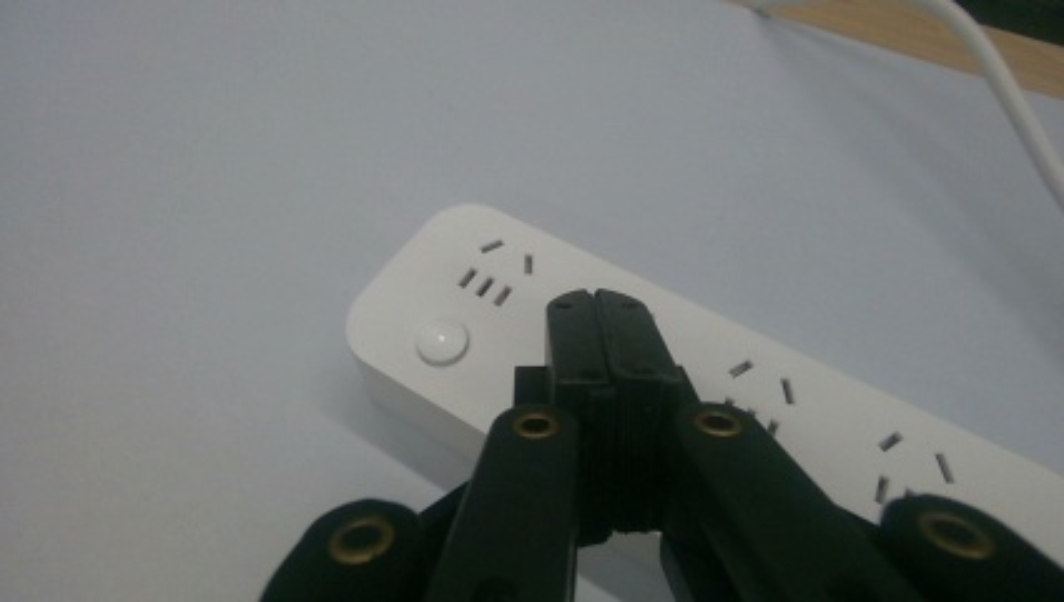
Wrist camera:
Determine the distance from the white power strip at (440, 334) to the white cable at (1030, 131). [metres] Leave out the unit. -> 0.230
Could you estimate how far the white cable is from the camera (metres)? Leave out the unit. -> 0.203
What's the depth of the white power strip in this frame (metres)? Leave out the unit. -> 0.157
